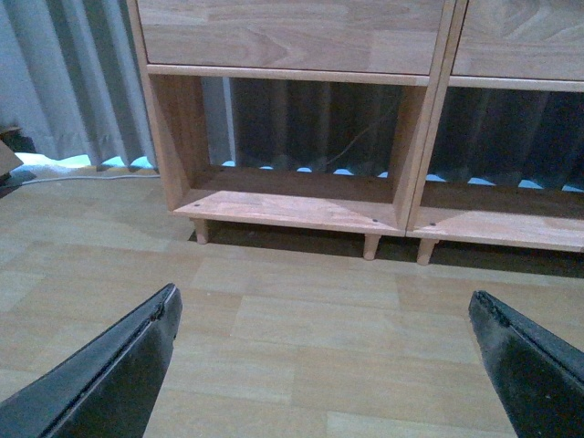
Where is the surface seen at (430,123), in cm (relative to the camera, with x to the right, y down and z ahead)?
(28.4, -20.6, 74.1)

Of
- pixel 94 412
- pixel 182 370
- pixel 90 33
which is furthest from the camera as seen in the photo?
pixel 90 33

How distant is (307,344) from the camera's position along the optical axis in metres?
0.734

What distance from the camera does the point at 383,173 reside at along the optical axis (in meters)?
1.168

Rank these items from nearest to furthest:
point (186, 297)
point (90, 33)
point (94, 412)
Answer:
1. point (94, 412)
2. point (186, 297)
3. point (90, 33)

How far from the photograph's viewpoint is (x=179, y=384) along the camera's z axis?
2.142 ft

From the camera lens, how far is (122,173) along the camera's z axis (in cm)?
136.2

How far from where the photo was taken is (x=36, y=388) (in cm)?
6.2

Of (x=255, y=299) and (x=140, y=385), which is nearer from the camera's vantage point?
(x=140, y=385)

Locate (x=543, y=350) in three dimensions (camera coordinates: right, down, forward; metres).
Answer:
(0.053, 0.027, 0.076)

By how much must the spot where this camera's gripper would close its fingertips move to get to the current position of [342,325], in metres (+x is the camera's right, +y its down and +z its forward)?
(0.101, 0.195, 0.675)

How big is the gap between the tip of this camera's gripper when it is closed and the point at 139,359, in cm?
4.9

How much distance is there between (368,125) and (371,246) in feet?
1.296

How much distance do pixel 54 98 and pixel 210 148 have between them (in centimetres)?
58.4

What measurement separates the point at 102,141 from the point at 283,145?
0.688 meters

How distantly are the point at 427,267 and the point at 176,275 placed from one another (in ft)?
2.092

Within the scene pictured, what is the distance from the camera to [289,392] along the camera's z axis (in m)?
0.645

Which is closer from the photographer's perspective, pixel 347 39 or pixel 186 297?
pixel 347 39

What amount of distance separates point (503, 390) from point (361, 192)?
0.986 meters

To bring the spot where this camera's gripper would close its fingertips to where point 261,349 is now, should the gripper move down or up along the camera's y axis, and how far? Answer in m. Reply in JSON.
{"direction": "down", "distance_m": 0.227}

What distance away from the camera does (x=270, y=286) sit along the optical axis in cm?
87.4

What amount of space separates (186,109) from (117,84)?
418 millimetres

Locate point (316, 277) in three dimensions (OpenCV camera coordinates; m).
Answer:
(0.061, 0.133, 0.902)

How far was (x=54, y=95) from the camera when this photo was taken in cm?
124.8

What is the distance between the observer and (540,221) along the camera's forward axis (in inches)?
36.58

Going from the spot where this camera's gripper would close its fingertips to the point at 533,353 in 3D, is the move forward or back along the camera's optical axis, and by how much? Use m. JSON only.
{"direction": "back", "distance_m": 0.024}

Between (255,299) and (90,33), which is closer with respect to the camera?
(255,299)
